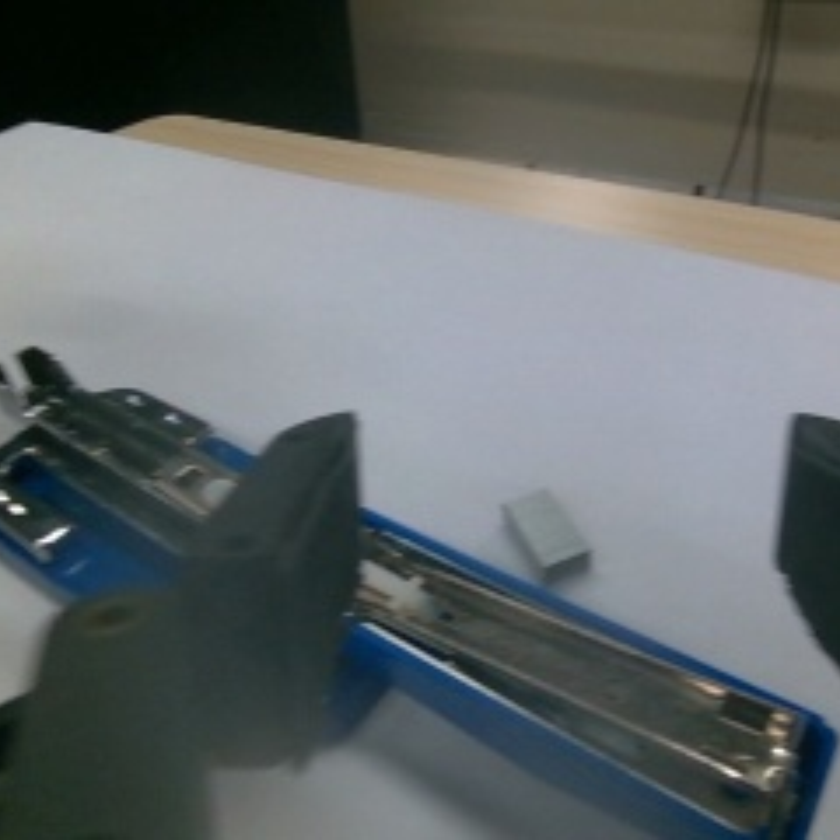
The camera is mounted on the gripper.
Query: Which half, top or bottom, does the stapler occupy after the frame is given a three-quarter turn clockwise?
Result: top
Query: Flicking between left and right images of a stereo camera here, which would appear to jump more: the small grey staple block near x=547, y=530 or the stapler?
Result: the stapler
